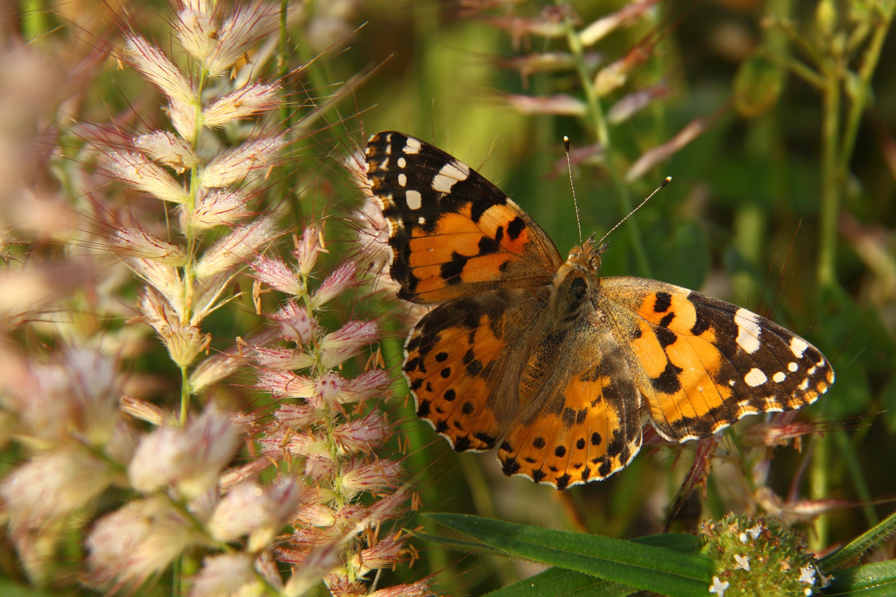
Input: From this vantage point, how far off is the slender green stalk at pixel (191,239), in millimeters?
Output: 107 mm
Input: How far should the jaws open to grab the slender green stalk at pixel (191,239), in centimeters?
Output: 0.1 cm
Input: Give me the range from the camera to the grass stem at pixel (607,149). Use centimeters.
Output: 14.7 cm
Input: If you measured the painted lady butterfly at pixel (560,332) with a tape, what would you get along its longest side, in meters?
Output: 0.059 m
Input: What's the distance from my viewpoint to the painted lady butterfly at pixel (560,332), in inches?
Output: 5.4 in
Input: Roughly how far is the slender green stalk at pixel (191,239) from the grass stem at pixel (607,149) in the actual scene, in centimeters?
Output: 6.7 cm
